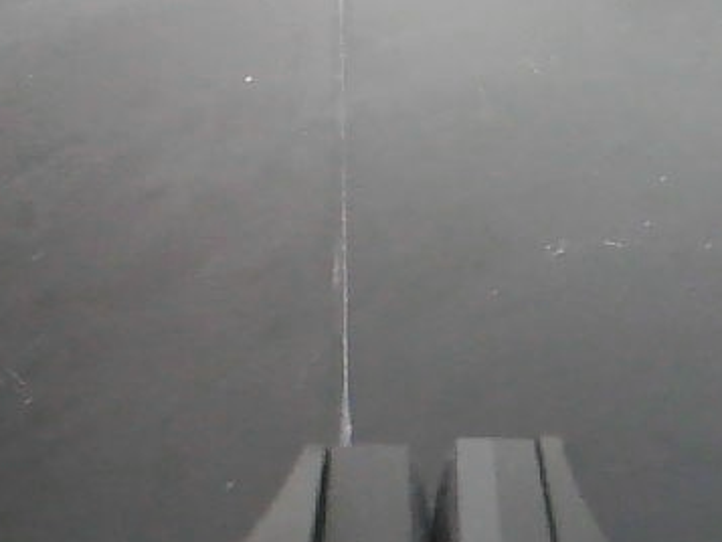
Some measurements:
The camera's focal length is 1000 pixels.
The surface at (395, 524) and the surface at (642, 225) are 0.291m apart.
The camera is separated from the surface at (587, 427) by 0.293m.
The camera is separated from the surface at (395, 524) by 0.099m.
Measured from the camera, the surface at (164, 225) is 0.426m away.
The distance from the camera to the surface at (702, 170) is 0.390m.
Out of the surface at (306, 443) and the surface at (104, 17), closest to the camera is the surface at (306, 443).
